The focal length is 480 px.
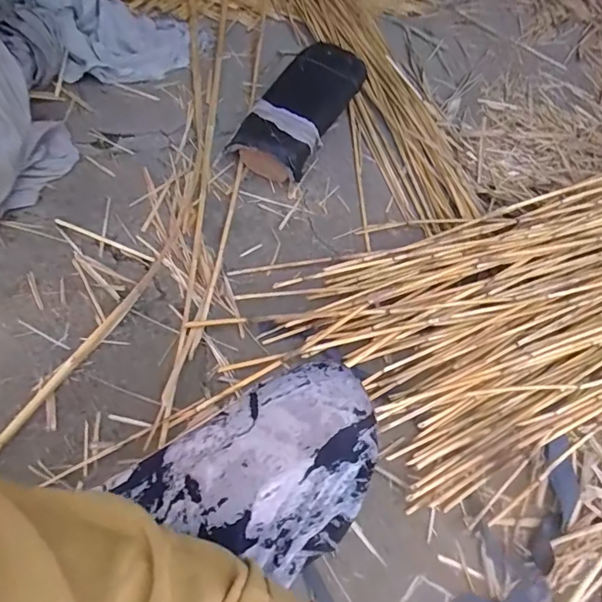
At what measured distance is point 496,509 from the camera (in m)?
0.798

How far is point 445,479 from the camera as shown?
791mm

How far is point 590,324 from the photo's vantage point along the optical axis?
2.932 ft

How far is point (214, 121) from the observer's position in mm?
1140

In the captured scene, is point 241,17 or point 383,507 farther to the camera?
point 241,17

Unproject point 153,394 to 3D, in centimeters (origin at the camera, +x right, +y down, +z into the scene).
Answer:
(-24.4, 15.5, 79.2)

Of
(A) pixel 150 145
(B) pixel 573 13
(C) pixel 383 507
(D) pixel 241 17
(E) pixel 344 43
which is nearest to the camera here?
(C) pixel 383 507

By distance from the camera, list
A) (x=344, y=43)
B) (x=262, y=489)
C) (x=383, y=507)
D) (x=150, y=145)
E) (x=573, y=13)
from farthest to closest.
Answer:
1. (x=573, y=13)
2. (x=344, y=43)
3. (x=150, y=145)
4. (x=383, y=507)
5. (x=262, y=489)

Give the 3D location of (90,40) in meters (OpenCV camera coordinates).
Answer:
(-0.528, -0.654, 1.205)

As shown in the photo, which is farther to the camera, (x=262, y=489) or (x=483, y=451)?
(x=483, y=451)

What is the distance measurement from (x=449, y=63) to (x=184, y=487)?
1448 millimetres

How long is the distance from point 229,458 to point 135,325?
549 millimetres

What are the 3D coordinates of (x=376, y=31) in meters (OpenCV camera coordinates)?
(0.222, -0.792, 1.410)

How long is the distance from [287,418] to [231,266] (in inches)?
24.12

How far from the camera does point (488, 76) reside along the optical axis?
1392mm

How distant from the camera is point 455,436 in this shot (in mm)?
832

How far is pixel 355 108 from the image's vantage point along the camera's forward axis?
1196 millimetres

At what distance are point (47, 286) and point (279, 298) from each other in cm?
40.5

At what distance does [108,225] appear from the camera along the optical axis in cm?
92.4

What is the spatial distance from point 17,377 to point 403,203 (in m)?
0.834

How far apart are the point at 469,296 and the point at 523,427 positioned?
251 mm

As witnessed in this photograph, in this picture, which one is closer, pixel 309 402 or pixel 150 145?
pixel 309 402

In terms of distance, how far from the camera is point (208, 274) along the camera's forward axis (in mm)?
918
